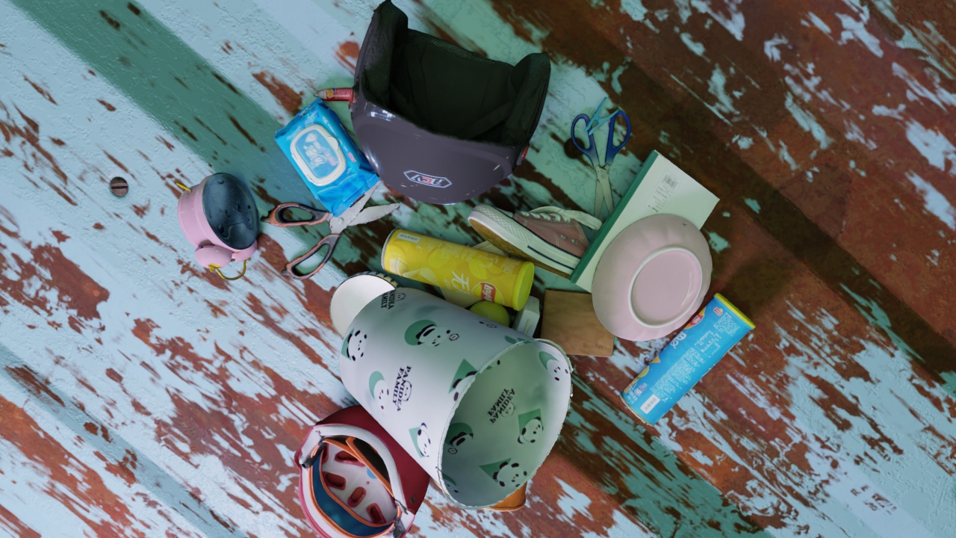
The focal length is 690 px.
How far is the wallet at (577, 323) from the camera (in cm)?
103.9
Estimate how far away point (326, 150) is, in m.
0.97
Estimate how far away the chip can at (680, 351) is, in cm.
100.8
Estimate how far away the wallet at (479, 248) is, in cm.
103.5
